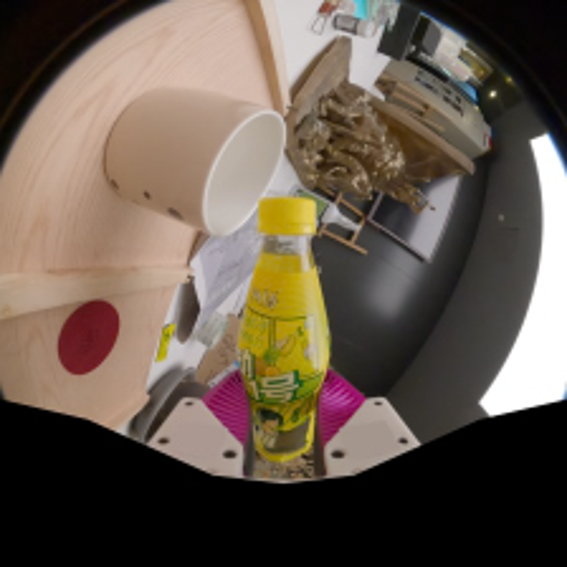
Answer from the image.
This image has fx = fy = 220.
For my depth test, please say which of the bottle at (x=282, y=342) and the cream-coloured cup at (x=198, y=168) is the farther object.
The bottle.
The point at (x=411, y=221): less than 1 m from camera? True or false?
False.
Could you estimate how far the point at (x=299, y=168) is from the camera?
About 0.48 m.
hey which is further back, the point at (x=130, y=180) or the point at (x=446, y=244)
The point at (x=446, y=244).
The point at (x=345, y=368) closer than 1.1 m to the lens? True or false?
False.
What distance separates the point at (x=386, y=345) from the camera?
About 2.46 m.
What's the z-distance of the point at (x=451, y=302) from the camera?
About 2.22 m.
